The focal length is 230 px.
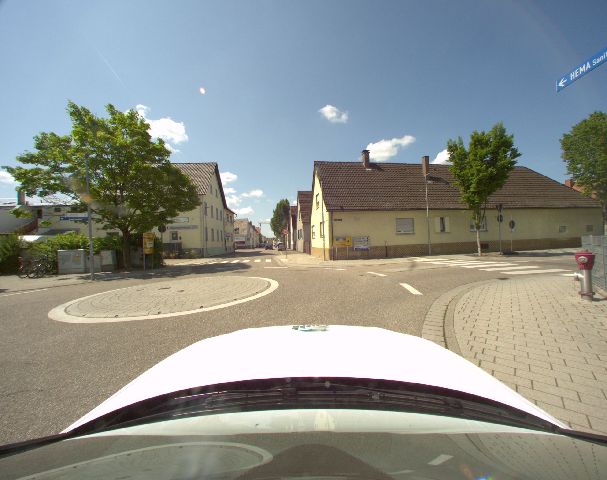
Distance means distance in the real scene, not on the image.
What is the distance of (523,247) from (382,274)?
1944 centimetres

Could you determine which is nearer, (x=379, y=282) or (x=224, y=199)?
(x=379, y=282)

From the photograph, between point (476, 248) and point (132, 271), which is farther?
point (476, 248)

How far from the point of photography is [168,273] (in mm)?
13146

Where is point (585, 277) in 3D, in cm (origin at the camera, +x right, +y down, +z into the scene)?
(581, 80, 475)

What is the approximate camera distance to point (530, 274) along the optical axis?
8.81 metres

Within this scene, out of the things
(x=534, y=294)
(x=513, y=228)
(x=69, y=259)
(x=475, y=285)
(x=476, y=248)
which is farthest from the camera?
(x=476, y=248)

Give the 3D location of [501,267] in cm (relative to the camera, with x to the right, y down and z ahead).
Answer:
(910, 133, 1064)

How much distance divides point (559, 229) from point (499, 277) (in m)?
20.7

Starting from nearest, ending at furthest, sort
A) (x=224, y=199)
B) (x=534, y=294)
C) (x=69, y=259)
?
(x=534, y=294) < (x=69, y=259) < (x=224, y=199)

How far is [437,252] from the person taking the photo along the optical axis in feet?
62.1

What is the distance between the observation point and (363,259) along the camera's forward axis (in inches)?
681

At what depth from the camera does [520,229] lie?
67.1 feet

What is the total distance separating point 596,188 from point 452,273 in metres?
20.6

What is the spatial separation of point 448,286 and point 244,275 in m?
8.17

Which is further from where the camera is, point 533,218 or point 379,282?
point 533,218

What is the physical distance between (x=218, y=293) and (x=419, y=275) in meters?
7.62

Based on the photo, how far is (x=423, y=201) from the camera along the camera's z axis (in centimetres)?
1927

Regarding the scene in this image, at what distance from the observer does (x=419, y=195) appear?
1979 cm

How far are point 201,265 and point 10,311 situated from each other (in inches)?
498

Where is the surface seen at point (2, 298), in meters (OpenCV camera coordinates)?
(-10.45, 2.02, 7.79)

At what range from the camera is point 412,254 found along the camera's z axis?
60.9ft

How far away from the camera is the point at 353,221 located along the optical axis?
17591 mm
